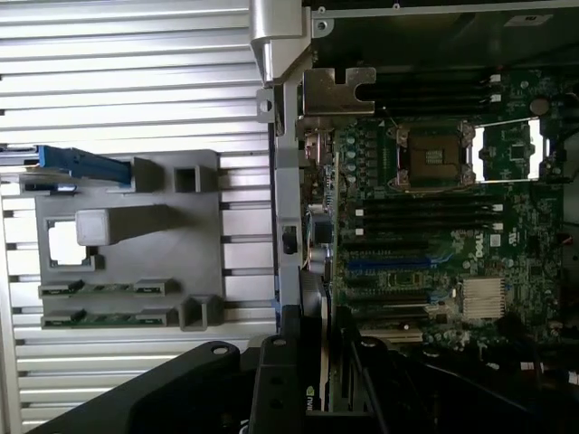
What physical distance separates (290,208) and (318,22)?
128 mm

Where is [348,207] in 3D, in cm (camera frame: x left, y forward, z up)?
(-6.6, 39.5, 1.5)

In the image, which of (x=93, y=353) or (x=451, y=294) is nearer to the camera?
(x=451, y=294)

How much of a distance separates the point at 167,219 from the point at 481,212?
1.160ft

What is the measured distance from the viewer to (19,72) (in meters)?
0.421

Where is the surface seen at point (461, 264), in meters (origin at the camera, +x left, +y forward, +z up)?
(-0.193, 0.395, -0.048)

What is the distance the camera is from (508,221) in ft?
1.282

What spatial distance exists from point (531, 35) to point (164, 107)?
0.373 metres

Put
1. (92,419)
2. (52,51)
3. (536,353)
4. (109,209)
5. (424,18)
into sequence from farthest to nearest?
(52,51), (536,353), (109,209), (424,18), (92,419)

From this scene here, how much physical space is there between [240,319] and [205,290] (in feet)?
0.177

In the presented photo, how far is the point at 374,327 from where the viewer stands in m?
0.401

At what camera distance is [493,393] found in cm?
8.4

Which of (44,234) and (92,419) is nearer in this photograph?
(92,419)

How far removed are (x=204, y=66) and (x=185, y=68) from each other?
2.3cm

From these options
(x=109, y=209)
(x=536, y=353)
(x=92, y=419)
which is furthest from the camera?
(x=536, y=353)

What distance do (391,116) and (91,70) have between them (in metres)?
0.352

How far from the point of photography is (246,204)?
420 mm

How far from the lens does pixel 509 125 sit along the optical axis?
383mm

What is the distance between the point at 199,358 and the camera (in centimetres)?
9.8

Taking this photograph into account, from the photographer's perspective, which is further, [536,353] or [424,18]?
[536,353]

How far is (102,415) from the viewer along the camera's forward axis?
0.073 meters

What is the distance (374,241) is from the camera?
394 mm

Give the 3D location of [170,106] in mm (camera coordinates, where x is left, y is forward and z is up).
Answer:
(139, 416, 135)
